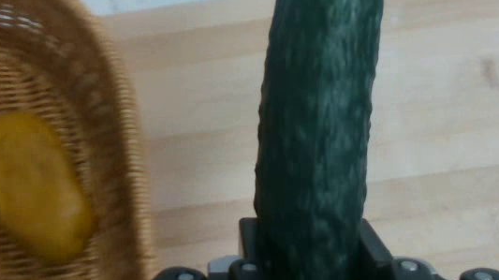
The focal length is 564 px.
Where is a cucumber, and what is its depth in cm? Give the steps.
Position in the image: (318, 130)
Endpoints: (260, 119), (369, 129)
Span in pixels = √((369 − 260)² + (129 − 119)²) = 109 px
Physical span ≈ 3.0 cm
Depth = focal length × physical span / span in pixels = 564 × 3.0 / 109 = 15.5 cm
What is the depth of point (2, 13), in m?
0.364
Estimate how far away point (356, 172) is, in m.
0.149
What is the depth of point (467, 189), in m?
0.356
